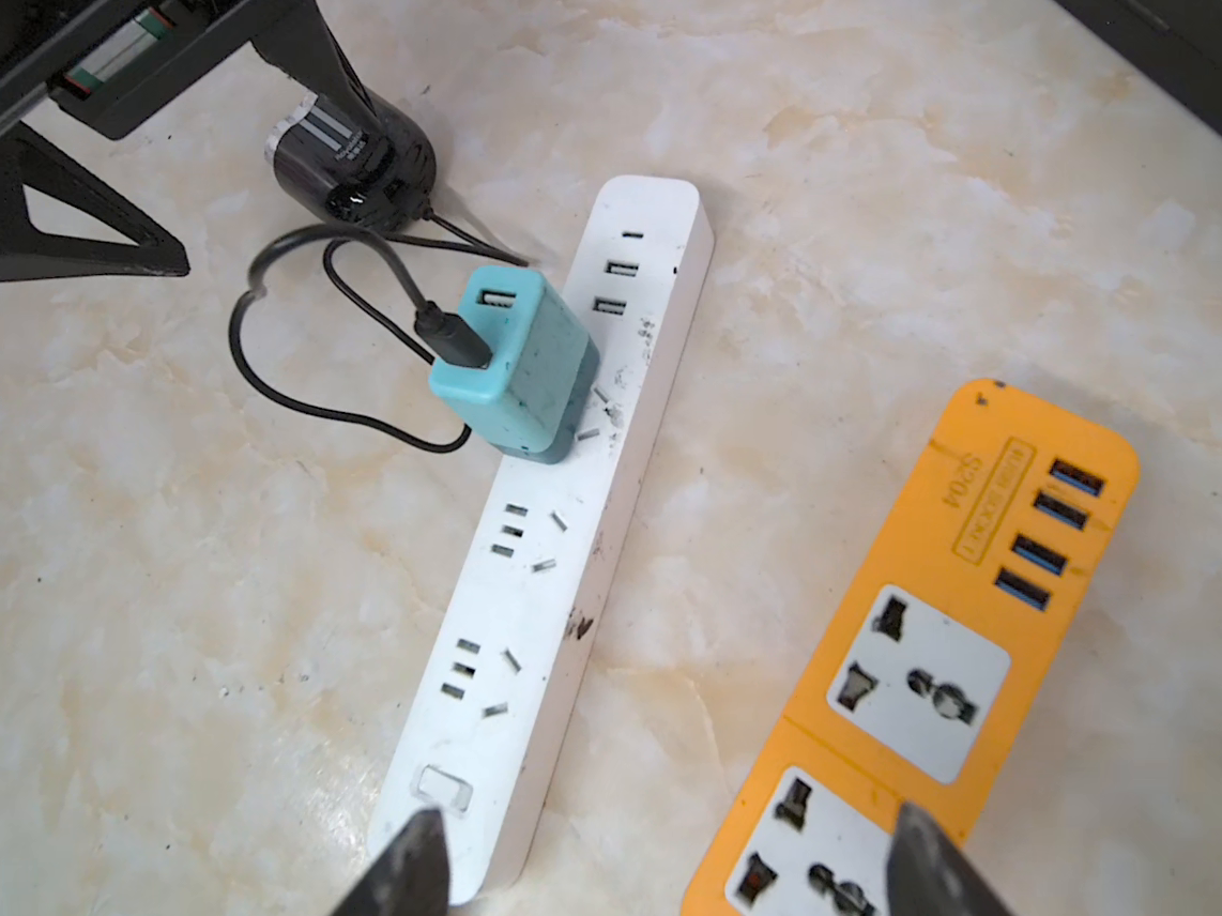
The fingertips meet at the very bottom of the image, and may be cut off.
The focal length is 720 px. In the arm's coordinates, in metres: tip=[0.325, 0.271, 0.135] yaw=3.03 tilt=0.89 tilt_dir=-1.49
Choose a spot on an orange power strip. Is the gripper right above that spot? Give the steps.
Orange power strip: pixel (906, 711)
Where the gripper would land: (756, 826)
Gap right in the image ≈ 0.039 m
Gap up in the image ≈ 0.024 m
Image right, in the arm's axes = (cos(yaw), sin(yaw)) = (cos(3.03), sin(3.03)) = (-0.994, 0.111)
Image up, in the arm's axes = (-sin(yaw), cos(yaw)) = (-0.111, -0.994)
Move = gap right · image right + gap up · image up = 0.039 · (-0.994, 0.111) + 0.024 · (-0.111, -0.994) = (-0.041, -0.020) m
New position = tip + move = (0.325, 0.271) + (-0.041, -0.020) = (0.284, 0.251) m
Length of the move = √((-0.041)² + (-0.020)²) = 0.046 m
Lined up (within 0.02 m)? 0.046 ≥ 0.02, so no
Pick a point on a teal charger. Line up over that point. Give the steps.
Teal charger: pixel (514, 399)
Where the gripper would land: (756, 826)
Gap right in the image ≈ -0.057 m
Gap up in the image ≈ 0.098 m
Image right, in the arm's axes = (cos(yaw), sin(yaw)) = (cos(3.03), sin(3.03)) = (-0.994, 0.111)
Image up, in the arm's axes = (-sin(yaw), cos(yaw)) = (-0.111, -0.994)
Move = gap right · image right + gap up · image up = -0.057 · (-0.994, 0.111) + 0.098 · (-0.111, -0.994) = (0.046, -0.104) m
New position = tip + move = (0.325, 0.271) + (0.046, -0.104) = (0.371, 0.167) m
Length of the move = √(0.046² + (-0.104)²) = 0.114 m
Lined up to begin with (within 0.02 m)? 0.114 ≥ 0.02, so no
